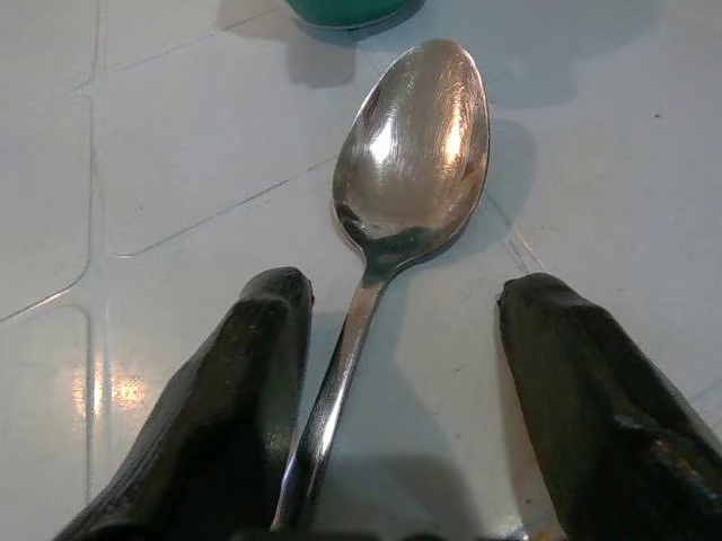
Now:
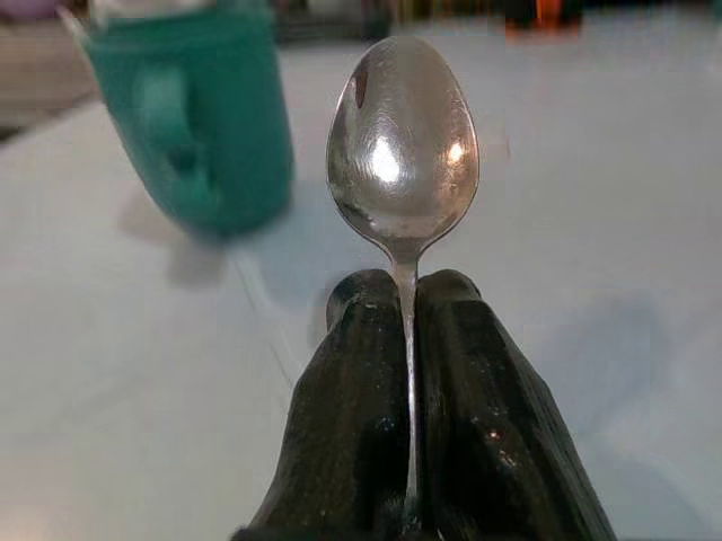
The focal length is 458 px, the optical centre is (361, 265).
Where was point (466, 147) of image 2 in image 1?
moved
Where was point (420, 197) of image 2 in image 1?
moved
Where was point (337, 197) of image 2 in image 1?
moved
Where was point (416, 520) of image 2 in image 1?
on the gripper
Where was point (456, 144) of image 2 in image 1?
moved
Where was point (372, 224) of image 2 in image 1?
moved
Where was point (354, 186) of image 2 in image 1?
moved
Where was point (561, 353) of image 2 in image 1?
out of view
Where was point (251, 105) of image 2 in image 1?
out of view
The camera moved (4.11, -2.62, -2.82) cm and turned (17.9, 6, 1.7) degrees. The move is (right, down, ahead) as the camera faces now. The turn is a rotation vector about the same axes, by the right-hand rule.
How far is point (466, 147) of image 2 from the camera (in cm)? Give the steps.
In image 1: it moved, so can't triangulate
Estimated depth ≈ 11.5 cm
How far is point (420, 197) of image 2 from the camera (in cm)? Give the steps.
In image 1: it moved, so can't triangulate
Estimated depth ≈ 11.2 cm
